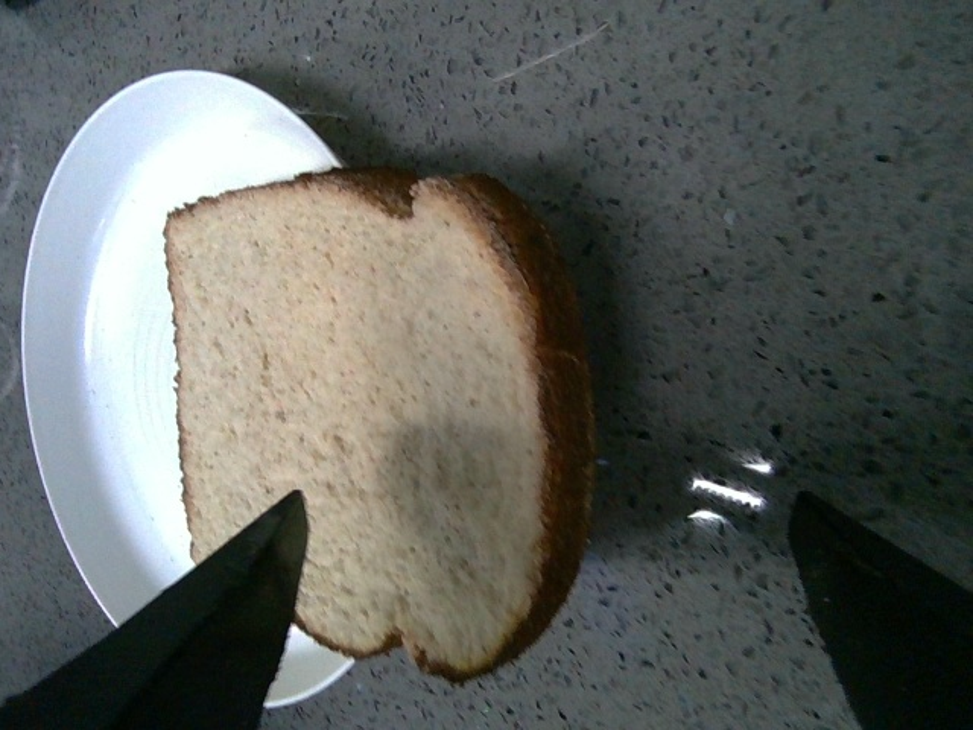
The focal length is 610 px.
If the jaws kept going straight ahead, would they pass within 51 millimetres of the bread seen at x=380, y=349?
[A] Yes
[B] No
A
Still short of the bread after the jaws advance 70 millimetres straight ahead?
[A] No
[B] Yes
A
